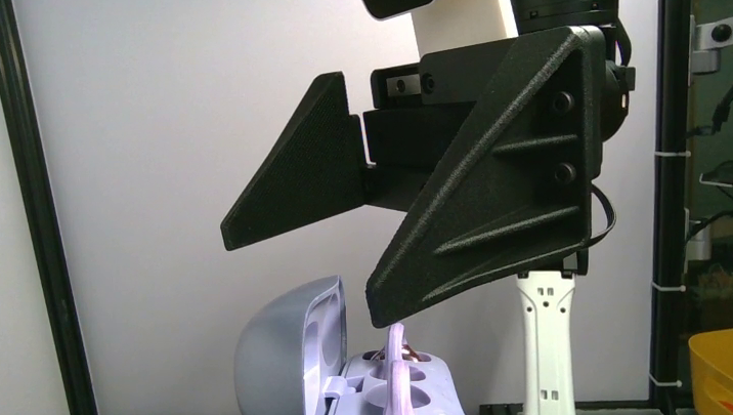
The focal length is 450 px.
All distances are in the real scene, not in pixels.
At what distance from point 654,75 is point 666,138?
95mm

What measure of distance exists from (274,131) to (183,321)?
0.374 m

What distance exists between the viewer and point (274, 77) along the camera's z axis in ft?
2.316

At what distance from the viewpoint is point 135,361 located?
0.829 meters

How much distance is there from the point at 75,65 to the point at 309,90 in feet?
2.378

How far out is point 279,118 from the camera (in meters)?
0.715

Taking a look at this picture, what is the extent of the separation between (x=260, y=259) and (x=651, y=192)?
0.632m

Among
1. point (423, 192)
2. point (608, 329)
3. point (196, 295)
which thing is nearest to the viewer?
point (423, 192)

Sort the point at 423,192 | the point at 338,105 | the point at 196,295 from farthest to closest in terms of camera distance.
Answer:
1. the point at 196,295
2. the point at 338,105
3. the point at 423,192

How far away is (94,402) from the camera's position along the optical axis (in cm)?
85.3

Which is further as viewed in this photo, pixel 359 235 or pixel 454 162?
pixel 359 235

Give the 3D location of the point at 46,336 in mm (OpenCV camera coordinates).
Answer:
(-551, 223, 801)

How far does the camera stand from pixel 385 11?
0.183 meters

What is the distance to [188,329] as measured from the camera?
802 mm

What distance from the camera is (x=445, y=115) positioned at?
0.179 metres

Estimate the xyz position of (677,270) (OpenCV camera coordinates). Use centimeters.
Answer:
(47.1, 9.5, 64.0)

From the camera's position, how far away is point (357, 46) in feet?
2.227

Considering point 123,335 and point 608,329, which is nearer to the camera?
point 608,329

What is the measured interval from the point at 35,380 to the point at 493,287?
777mm

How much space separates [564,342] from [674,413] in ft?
1.325

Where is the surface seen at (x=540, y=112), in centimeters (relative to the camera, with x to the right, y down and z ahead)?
(5.4, -2.9, 13.4)

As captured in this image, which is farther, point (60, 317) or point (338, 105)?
point (60, 317)

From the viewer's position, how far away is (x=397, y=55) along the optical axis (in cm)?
67.2
